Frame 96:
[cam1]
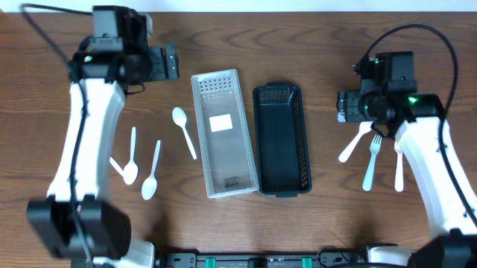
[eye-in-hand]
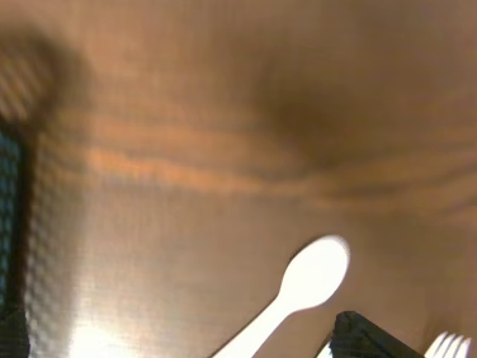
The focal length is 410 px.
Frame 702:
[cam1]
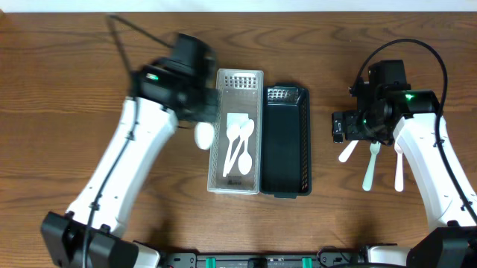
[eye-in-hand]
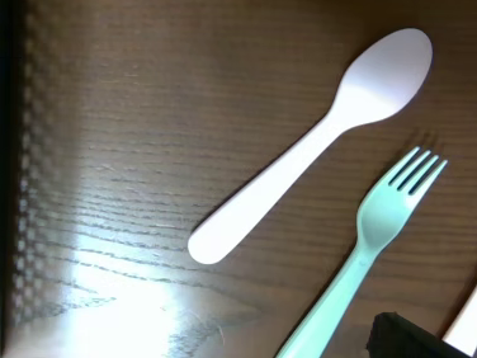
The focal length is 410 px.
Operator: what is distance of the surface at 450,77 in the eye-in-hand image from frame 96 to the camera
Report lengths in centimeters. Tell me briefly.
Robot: Maybe 31.7 cm.
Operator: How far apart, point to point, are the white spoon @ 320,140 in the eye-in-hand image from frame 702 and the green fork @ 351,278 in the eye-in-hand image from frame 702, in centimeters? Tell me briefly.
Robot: ~7.9 cm
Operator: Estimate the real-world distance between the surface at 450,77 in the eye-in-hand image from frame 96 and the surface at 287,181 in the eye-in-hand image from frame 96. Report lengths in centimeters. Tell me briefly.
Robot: Looks like 13.9 cm.
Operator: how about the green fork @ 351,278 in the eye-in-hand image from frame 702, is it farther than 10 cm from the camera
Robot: yes
